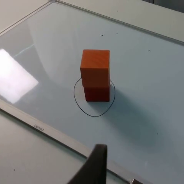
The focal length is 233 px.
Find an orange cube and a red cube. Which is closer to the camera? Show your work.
Orange cube: pixel (95, 67), depth ≈ 39.5 cm
Red cube: pixel (96, 94), depth ≈ 45.3 cm
Compare the depths: 39.5 < 45.3
Closer to the camera: orange cube
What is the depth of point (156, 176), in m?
0.38
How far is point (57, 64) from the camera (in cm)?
54.7
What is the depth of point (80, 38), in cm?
61.7
